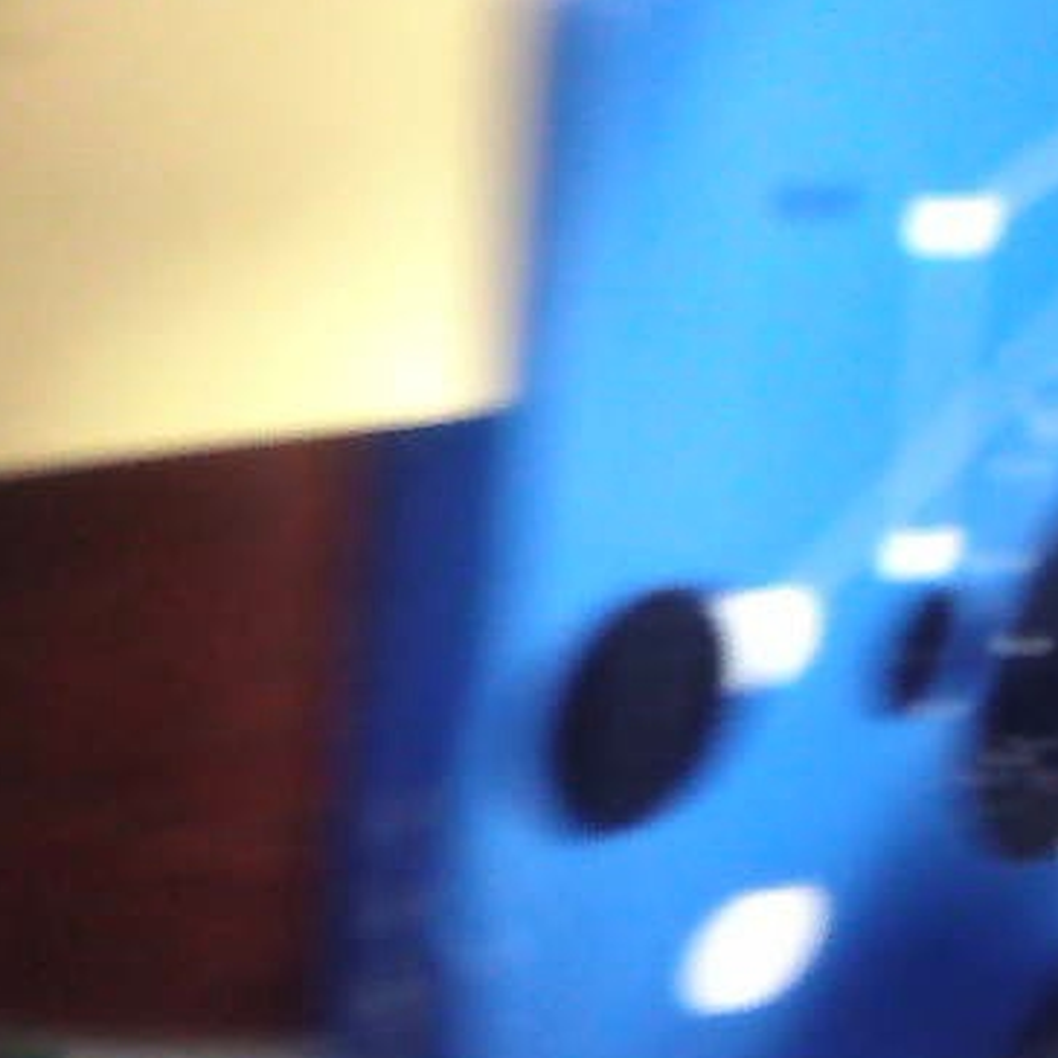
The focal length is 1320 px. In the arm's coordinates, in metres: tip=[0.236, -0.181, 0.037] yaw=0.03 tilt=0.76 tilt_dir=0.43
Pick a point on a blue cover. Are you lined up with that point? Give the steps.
Blue cover: pixel (966, 335)
Spot straight below the gripper: (569, 982)
Offset right in the image: about 0.005 m
Offset up in the image: about 0.050 m
Image right, in the arm's axes = (cos(yaw), sin(yaw)) = (cos(0.03), sin(0.03)) = (1.000, 0.030)
Image up, in the arm's axes = (-sin(yaw), cos(yaw)) = (-0.030, 1.000)
Move = offset right * image right + offset up * image up = 0.005 * (1.000, 0.030) + 0.050 * (-0.030, 1.000) = (0.004, 0.050) m
Target = tip + move = (0.236, -0.181) + (0.004, 0.050) = (0.240, -0.131) m
Distance to move = sqrt(0.004^2 + 0.050^2) = 0.050 m
Lined up (within 0.02 m)? 0.050 >= 0.02, so no
